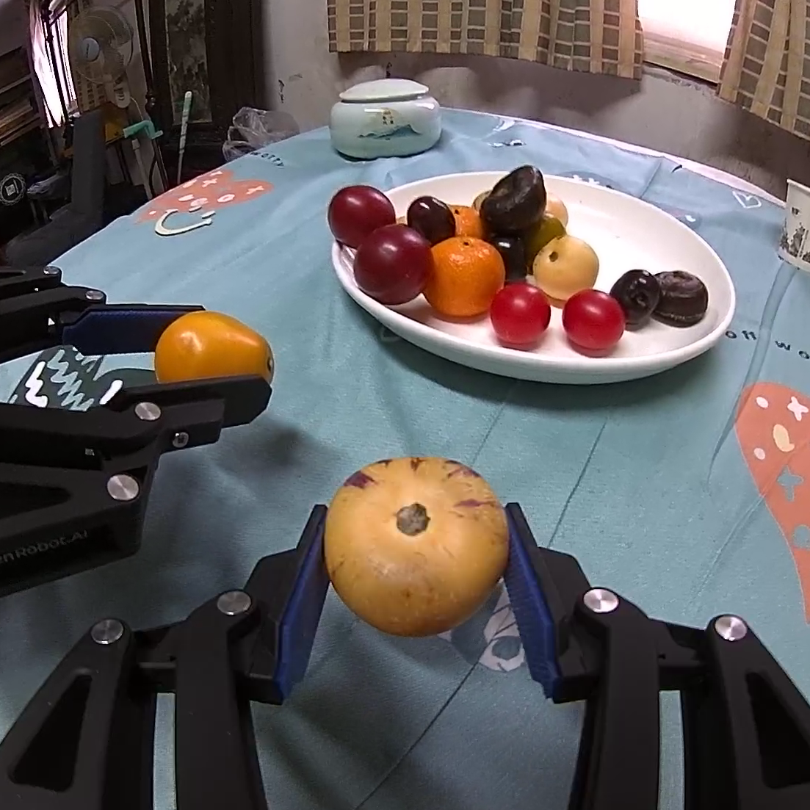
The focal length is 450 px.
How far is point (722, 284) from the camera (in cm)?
22.9
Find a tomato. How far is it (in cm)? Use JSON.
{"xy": [521, 311], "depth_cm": 21.2}
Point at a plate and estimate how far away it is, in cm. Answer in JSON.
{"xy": [627, 232], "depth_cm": 30.7}
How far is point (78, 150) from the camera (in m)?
1.35
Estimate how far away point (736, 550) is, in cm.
14.9
